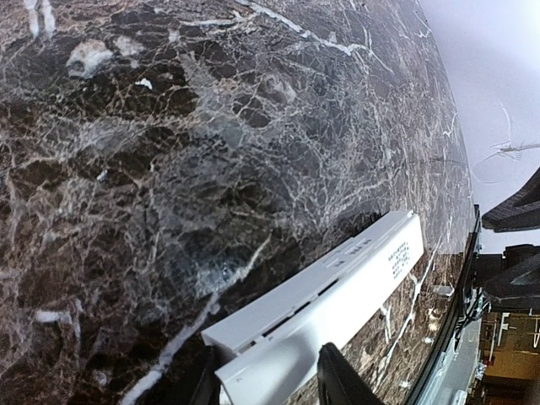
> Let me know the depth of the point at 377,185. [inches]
7.5
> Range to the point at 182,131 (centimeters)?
9.8
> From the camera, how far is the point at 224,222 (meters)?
0.108
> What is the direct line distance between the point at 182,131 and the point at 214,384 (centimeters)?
8.7
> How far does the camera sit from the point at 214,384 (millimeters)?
80
